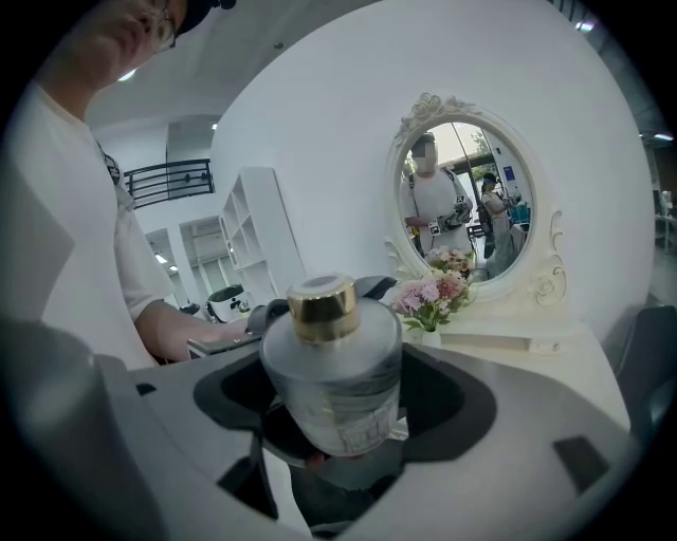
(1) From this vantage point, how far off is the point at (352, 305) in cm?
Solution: 6.5 cm.
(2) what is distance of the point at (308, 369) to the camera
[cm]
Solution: 5.6 cm.
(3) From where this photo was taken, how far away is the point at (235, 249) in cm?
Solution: 137.2 cm.
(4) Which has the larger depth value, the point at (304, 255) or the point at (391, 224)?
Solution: The point at (304, 255).
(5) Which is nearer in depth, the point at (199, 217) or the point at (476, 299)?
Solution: The point at (476, 299).
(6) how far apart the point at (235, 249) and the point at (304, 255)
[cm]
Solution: 81.5 cm.
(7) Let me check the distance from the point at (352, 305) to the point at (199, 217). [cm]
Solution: 340.7 cm.
